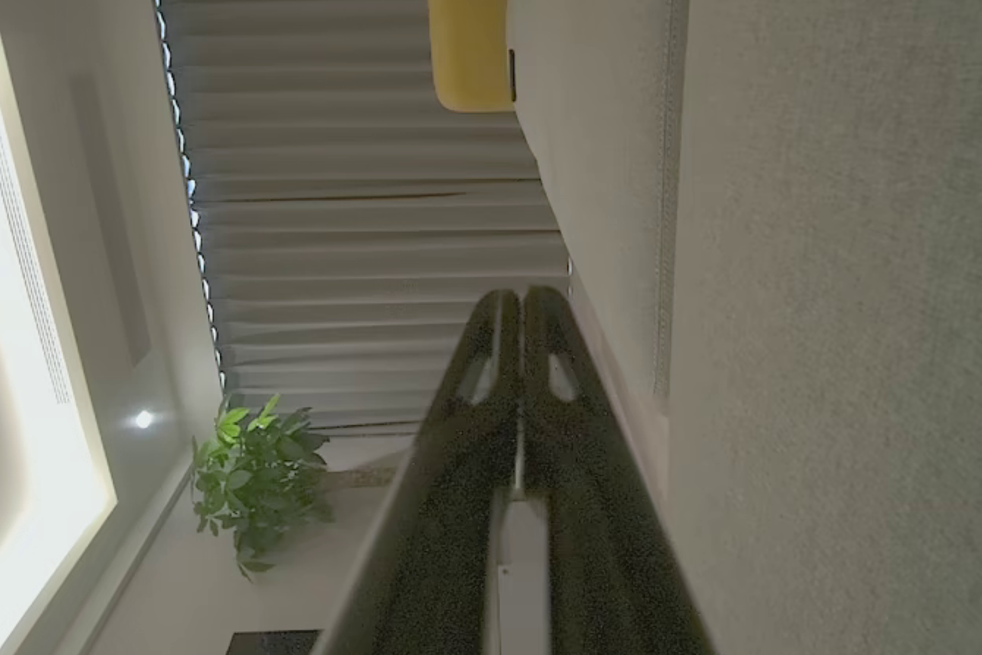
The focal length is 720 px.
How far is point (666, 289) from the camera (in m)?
0.673
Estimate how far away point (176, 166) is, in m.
3.921
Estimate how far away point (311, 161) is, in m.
4.005
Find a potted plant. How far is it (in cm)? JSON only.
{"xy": [255, 460], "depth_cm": 362.3}
